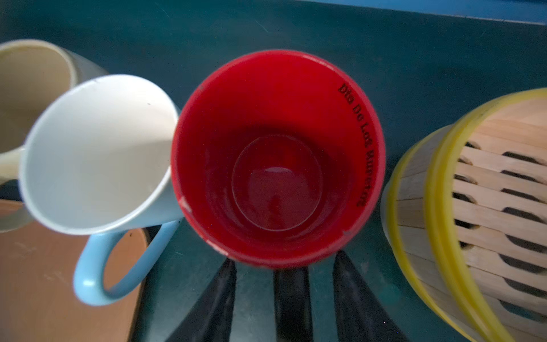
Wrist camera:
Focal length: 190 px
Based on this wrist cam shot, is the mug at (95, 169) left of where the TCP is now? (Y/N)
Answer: Y
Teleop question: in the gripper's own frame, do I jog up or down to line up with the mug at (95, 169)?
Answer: up
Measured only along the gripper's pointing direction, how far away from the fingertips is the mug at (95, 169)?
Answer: 0.042m
